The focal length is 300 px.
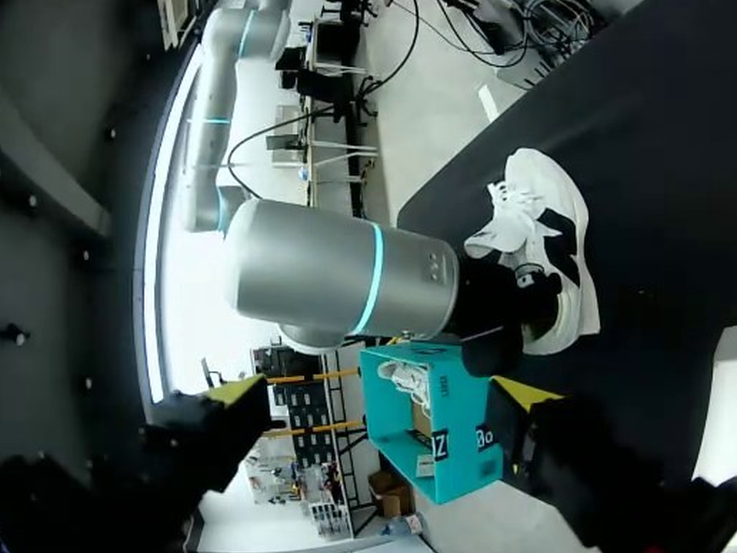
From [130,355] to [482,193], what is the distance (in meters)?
3.424

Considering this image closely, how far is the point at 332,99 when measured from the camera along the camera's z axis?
2763 mm

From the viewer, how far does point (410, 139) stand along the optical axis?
233.3 centimetres

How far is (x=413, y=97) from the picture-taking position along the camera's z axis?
2.187m

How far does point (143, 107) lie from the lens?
2674 mm

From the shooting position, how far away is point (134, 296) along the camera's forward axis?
7.997ft

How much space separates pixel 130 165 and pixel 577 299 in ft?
13.460

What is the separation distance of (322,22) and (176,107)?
2315 millimetres

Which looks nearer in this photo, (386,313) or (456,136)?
(386,313)

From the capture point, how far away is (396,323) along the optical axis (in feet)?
0.788

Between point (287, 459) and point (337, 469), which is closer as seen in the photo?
point (337, 469)

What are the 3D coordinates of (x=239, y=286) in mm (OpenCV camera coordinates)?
(-90, 7, 197)

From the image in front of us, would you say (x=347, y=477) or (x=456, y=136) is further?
(x=347, y=477)

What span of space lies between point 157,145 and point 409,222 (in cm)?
357.0

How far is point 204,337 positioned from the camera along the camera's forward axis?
9.338ft

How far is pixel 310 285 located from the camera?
208mm

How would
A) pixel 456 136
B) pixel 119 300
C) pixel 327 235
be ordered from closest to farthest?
pixel 327 235 < pixel 456 136 < pixel 119 300

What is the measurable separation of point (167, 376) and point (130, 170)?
7.983 feet

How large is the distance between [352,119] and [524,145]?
3.742 metres

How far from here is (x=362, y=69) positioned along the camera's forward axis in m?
3.121

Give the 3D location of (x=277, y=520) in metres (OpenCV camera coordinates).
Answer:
(-1.151, 3.051, 2.708)

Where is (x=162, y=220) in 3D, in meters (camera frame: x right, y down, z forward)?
(-2.406, -0.645, 2.865)

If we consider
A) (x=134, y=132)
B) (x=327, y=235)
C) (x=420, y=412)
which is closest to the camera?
(x=327, y=235)
